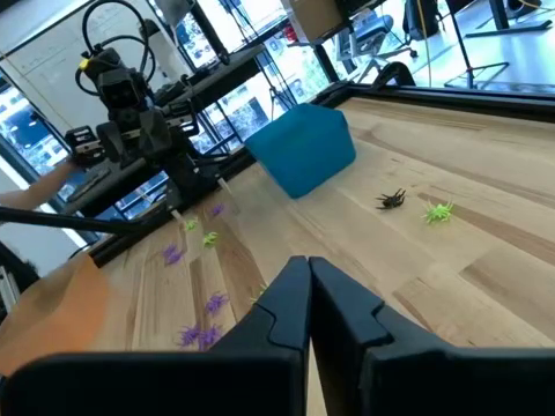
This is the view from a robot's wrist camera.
Q: How far is the small black spider at (391, 201) displaced sideways from the gripper fingers?
A) right 109 mm
B) left 109 mm
A: A
Q: Relative to my gripper, is the tiny yellow-green plastic spider at (437, 213) on the left or the right?
A) right
B) left
A: A
Q: what's the forward distance to the purple spider at (219, 299) from the fingertips along the gripper's axis
A) 550 mm
B) 263 mm
A: B
Q: Estimate the left/right move needed to align the gripper with the purple spider at (219, 299).
A) left 78 mm
B) right 78 mm
A: A
